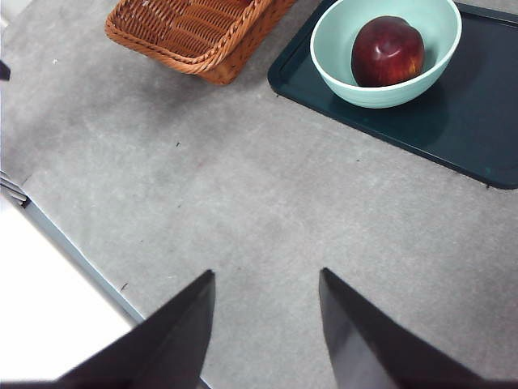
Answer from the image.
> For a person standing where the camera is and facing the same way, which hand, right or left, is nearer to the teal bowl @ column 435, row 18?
right
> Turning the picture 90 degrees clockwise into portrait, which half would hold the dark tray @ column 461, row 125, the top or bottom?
bottom
